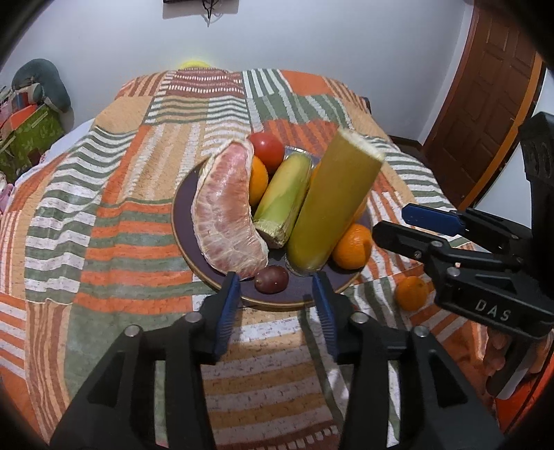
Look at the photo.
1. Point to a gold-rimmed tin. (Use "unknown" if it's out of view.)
unknown
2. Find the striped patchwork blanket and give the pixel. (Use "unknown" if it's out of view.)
(114, 215)
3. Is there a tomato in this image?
Yes
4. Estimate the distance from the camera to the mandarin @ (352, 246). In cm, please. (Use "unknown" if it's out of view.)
15.4 centimeters
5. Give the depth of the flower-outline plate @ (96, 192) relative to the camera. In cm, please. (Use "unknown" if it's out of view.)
unknown
